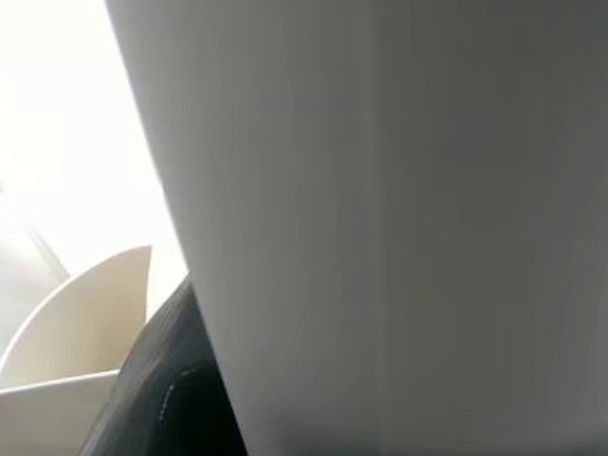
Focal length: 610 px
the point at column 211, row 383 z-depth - 3 inches
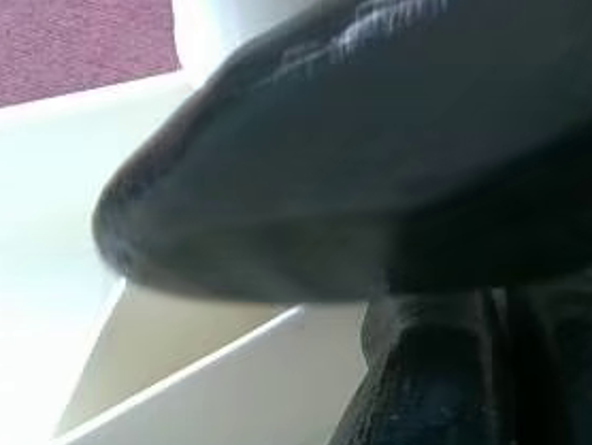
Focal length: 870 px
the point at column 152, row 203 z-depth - 3 inches
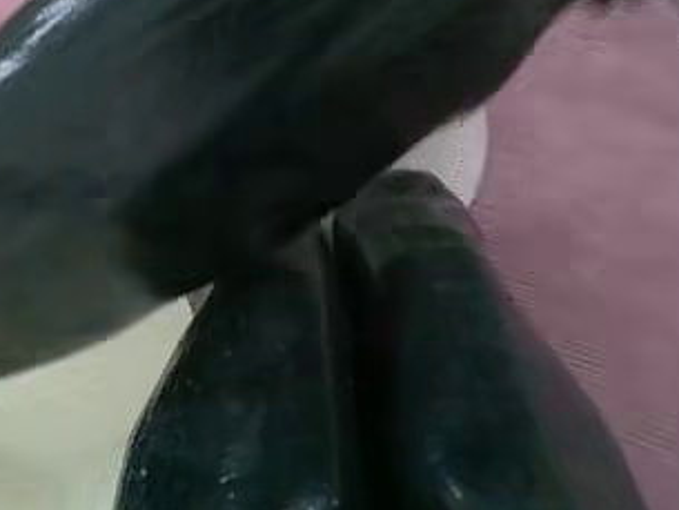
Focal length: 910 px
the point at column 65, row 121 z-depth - 2 inches
